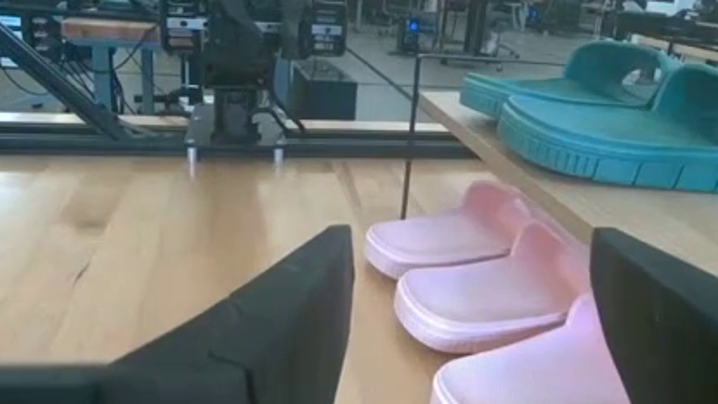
(1) Tell me the distance between the spot at pixel (404, 316) and the spot at pixel (604, 193).
Options: 185 millimetres | 365 millimetres
Solution: 185 millimetres
(2) Depth-wise, which is further back, the spot at pixel (146, 293) or the spot at pixel (503, 156)?
Options: the spot at pixel (503, 156) | the spot at pixel (146, 293)
Solution: the spot at pixel (146, 293)
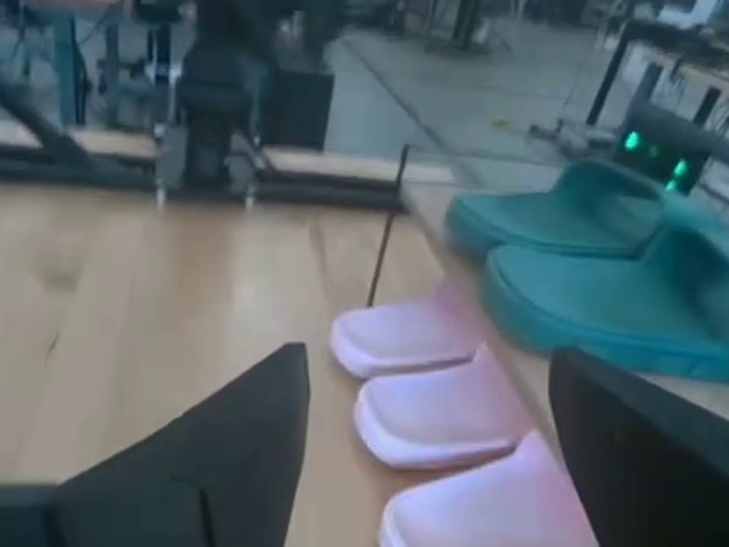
(3) Tell me the distance between the spot at pixel (7, 220) and the spot at pixel (661, 248).
Options: 1227 millimetres | 616 millimetres
Solution: 616 millimetres
(4) Depth-wise, which is further back, the spot at pixel (7, 220) or the spot at pixel (615, 296)?
Options: the spot at pixel (7, 220) | the spot at pixel (615, 296)
Solution: the spot at pixel (7, 220)
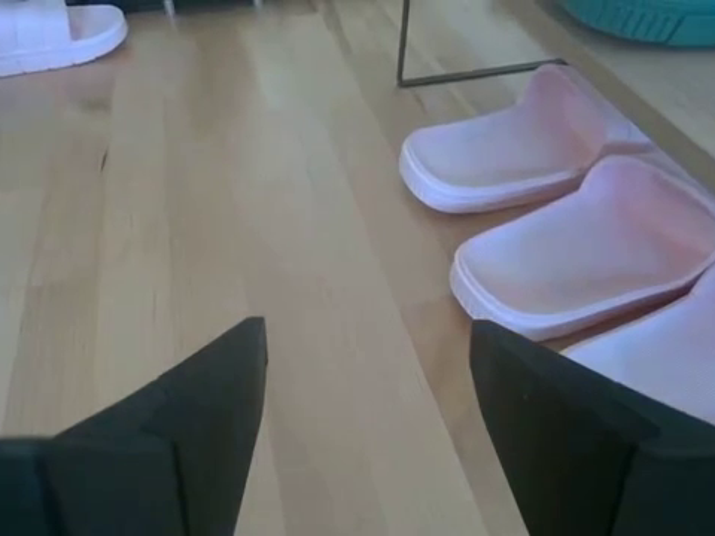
(5) Tell me the distance between the spot at pixel (51, 148) and the spot at pixel (352, 136).
Options: 428 millimetres | 270 millimetres
Solution: 270 millimetres
(6) Depth-wise, which is further back, the spot at pixel (203, 250) or the spot at pixel (607, 372)?
Options: the spot at pixel (203, 250) | the spot at pixel (607, 372)
Solution: the spot at pixel (203, 250)
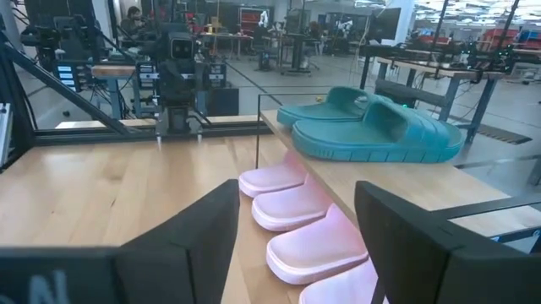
(7) Tell me the distance between the spot at pixel (483, 15) and the spot at pixel (249, 19).
Options: 6719 millimetres | 14741 millimetres | 3063 millimetres
Solution: 3063 millimetres
(8) Depth-wise, which is further back, the spot at pixel (363, 22) or the spot at pixel (79, 156)?
Options: the spot at pixel (363, 22) | the spot at pixel (79, 156)
Solution: the spot at pixel (363, 22)
